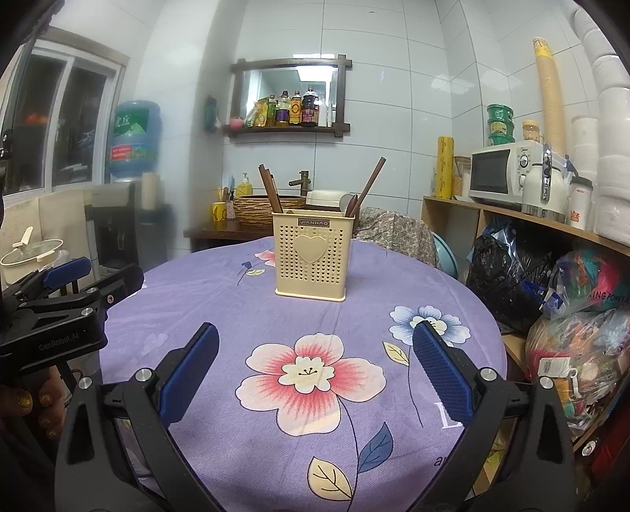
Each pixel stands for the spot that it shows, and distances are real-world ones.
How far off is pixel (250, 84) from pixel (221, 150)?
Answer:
About 48.9 cm apart.
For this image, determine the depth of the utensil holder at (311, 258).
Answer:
Depth: 41.8 cm.
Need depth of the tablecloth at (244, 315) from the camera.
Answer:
Approximately 37.0 cm.
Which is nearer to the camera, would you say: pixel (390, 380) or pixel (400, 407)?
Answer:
Going with pixel (400, 407).
